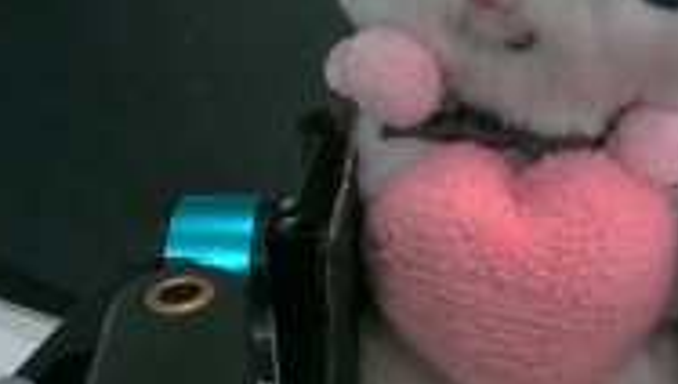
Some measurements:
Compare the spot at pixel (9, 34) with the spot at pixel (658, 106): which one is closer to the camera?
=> spot at pixel (658, 106)
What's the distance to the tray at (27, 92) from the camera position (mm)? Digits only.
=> 262
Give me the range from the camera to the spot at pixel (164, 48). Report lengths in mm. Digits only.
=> 262
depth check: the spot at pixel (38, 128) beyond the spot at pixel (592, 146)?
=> Yes.
